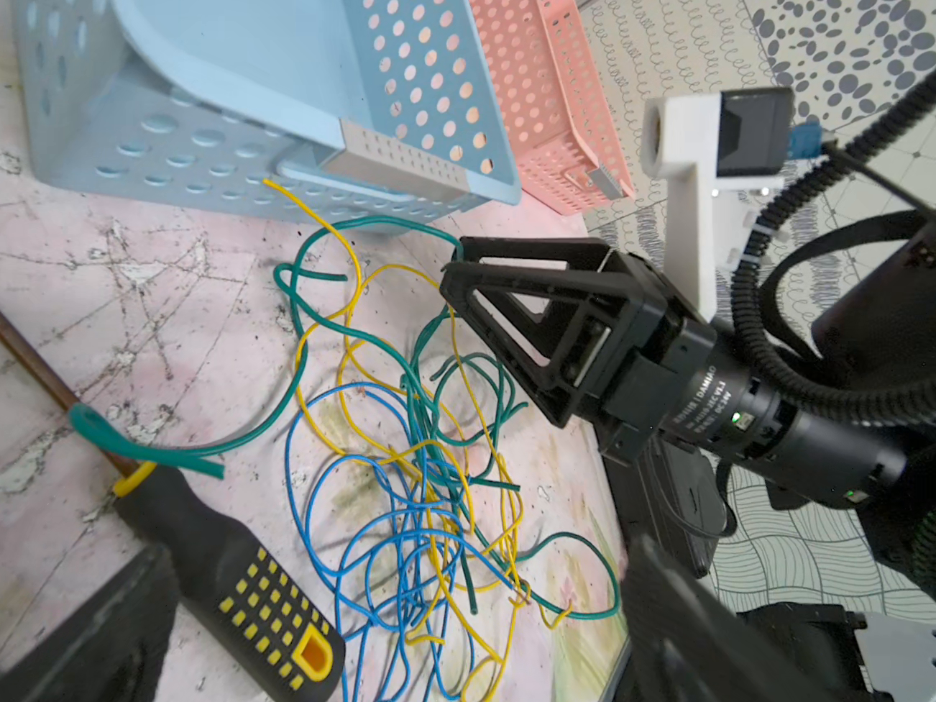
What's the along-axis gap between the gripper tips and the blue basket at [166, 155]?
9.7 cm
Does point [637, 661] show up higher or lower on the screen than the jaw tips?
Lower
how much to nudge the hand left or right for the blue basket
Left 7.5 cm
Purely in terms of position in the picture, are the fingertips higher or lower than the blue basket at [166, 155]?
Lower
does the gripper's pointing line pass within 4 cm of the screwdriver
No
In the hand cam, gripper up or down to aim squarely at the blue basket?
Up
